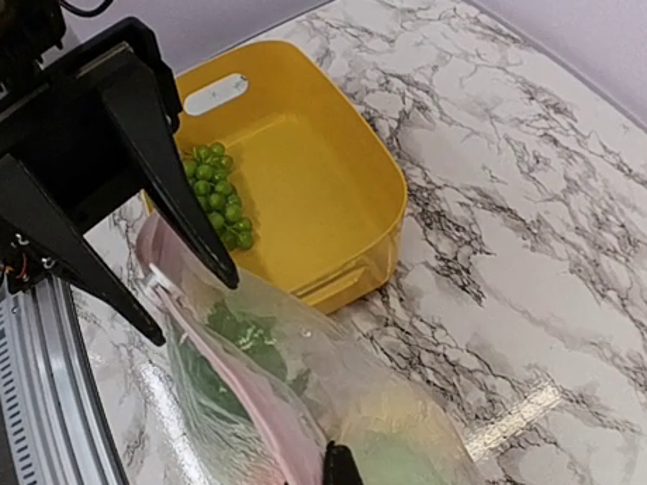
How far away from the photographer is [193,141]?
1.895 ft

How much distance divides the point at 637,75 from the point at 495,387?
426mm

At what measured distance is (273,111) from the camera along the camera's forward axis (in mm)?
596

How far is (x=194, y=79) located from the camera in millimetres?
528

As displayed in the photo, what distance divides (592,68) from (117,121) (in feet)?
2.078

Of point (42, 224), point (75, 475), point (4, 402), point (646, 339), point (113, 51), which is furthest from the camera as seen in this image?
point (4, 402)

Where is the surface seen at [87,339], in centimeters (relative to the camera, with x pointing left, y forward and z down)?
(26.6, 49.9, 11.2)

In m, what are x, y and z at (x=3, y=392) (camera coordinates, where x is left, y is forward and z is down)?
(0.383, 0.478, 0.185)

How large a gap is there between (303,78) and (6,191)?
0.435m

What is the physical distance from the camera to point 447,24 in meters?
0.667

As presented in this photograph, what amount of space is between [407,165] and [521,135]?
0.146 metres

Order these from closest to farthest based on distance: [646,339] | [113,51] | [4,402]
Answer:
1. [113,51]
2. [646,339]
3. [4,402]

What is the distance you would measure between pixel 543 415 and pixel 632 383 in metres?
0.094

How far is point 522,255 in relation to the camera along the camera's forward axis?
18.18 inches

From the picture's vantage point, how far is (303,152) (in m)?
0.572

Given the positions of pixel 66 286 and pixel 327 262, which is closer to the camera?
pixel 327 262

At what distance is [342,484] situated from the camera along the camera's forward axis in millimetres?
80

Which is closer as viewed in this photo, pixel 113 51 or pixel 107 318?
pixel 113 51

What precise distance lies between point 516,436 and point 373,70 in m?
0.489

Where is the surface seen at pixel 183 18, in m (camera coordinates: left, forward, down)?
(0.230, 0.720, -0.368)

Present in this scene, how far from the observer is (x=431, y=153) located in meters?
0.546

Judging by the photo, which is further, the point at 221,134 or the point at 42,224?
the point at 221,134

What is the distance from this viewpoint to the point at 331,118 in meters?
0.513
